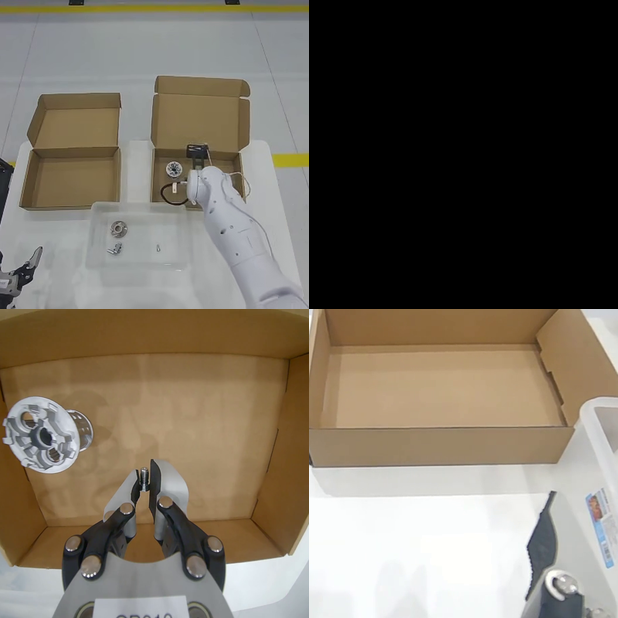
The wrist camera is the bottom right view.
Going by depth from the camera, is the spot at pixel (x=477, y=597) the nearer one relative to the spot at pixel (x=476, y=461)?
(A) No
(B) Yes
B

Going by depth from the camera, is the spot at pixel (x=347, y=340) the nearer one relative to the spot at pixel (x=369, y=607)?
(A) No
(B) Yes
A

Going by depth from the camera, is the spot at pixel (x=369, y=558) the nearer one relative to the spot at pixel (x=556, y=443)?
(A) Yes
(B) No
A

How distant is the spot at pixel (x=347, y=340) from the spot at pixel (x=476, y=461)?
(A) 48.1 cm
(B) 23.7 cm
B

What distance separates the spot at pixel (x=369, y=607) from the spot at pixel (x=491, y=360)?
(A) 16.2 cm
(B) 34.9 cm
B

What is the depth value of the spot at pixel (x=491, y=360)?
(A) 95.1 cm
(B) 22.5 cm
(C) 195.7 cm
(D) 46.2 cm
D

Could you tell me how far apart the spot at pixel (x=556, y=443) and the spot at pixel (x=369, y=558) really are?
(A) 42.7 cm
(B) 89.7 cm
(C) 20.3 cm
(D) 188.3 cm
C

